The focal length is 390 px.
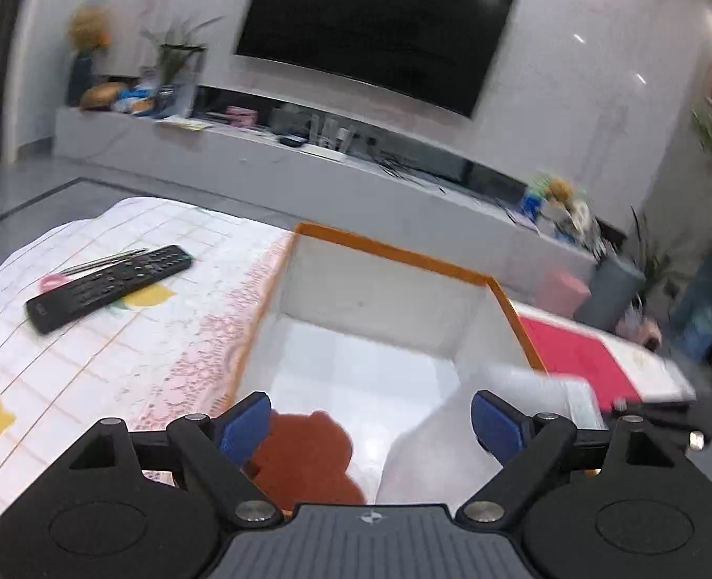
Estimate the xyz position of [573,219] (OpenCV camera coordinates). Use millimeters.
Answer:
(1125, -376, 1790)

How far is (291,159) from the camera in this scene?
1651mm

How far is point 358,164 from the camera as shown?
1.70 metres

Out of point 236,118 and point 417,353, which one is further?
point 236,118

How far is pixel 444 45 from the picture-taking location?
4.848ft

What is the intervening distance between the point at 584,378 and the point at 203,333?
0.35m

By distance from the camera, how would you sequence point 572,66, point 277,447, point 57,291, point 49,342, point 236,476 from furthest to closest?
point 572,66, point 57,291, point 49,342, point 277,447, point 236,476

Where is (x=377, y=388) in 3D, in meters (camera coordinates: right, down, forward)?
(0.021, 0.096, 0.373)

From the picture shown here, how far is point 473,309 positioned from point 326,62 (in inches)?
62.59

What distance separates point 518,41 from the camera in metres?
1.49

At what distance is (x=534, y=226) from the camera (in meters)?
1.80

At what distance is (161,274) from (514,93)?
5.998 feet

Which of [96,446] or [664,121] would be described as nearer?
[96,446]

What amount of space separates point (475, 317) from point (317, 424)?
22.1 cm

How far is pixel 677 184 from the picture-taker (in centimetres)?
167.8

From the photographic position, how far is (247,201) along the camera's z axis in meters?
1.76

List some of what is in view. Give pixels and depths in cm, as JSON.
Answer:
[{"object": "box", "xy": [392, 253], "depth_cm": 39.0}, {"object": "tablecloth", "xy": [106, 353], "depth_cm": 30.3}, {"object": "mat", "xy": [573, 353], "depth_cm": 31.0}, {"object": "remote", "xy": [110, 287], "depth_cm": 35.7}]

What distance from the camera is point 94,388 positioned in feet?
0.87
